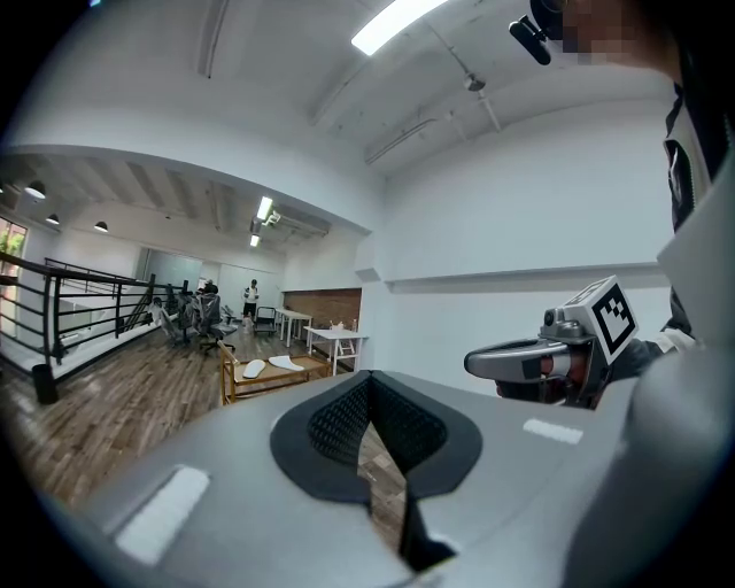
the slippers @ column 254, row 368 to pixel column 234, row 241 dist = 6.1 m
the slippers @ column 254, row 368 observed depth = 0.9 m
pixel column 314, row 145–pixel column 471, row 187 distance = 1.9 m
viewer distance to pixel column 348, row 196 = 2.0 m
